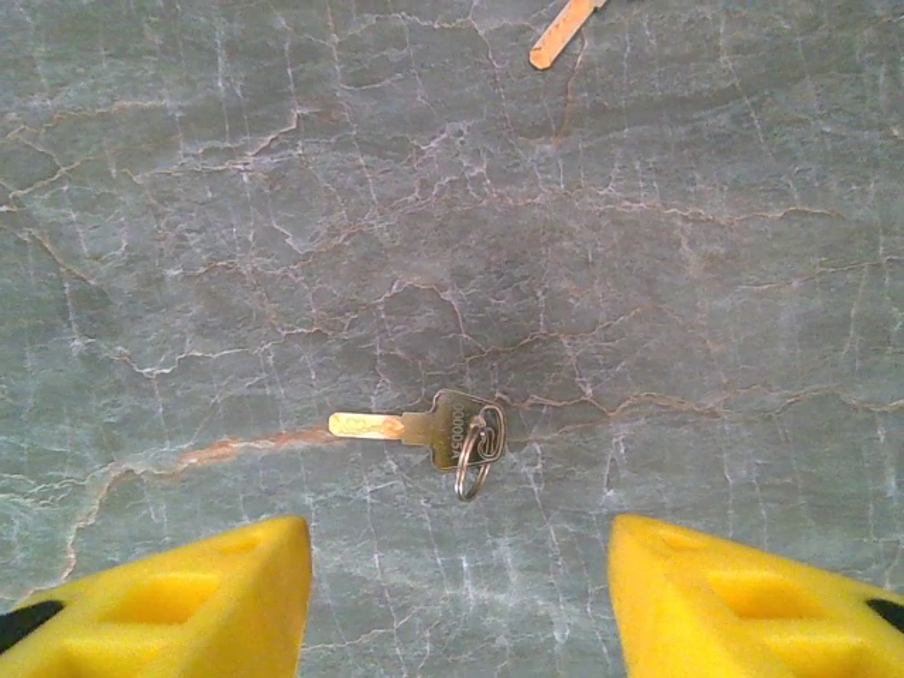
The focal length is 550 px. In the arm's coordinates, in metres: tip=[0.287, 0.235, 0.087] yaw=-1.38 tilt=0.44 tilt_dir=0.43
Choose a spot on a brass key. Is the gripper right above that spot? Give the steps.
Brass key: at (425, 425)
Going straight down, the gripper lands at: (485, 447)
Error right in the image ≈ -0.018 m
Error up in the image ≈ 0.007 m
Image right, in the arm's axes = (cos(yaw), sin(yaw)) = (cos(-1.38), sin(-1.38)) = (0.190, -0.982)
Image up, in the arm's axes = (-sin(yaw), cos(yaw)) = (0.982, 0.190)
Move = error right * image right + error up * image up = -0.018 * (0.190, -0.982) + 0.007 * (0.982, 0.190) = (0.003, 0.019) m
New position = tip + move = (0.287, 0.235) + (0.003, 0.019) = (0.290, 0.254) m
Distance to move = sqrt(0.003^2 + 0.019^2) = 0.019 m
Lined up (within 0.02 m)? 0.019 < 0.02, so yes
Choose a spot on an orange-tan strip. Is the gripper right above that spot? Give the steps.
Orange-tan strip: at (565, 31)
Going straight down, the gripper lands at: (485, 447)
Error right in the image ≈ 0.023 m
Error up in the image ≈ 0.119 m
Image right, in the arm's axes = (cos(yaw), sin(yaw)) = (cos(-1.38), sin(-1.38)) = (0.190, -0.982)
Image up, in the arm's axes = (-sin(yaw), cos(yaw)) = (0.982, 0.190)
Move = error right * image right + error up * image up = 0.023 * (0.190, -0.982) + 0.119 * (0.982, 0.190) = (0.121, 0.000) m
New position = tip + move = (0.287, 0.235) + (0.121, 0.000) = (0.408, 0.235) m
Distance to move = sqrt(0.121^2 + 0.000^2) = 0.121 m
Lined up (within 0.02 m)? 0.121 >= 0.02, so no
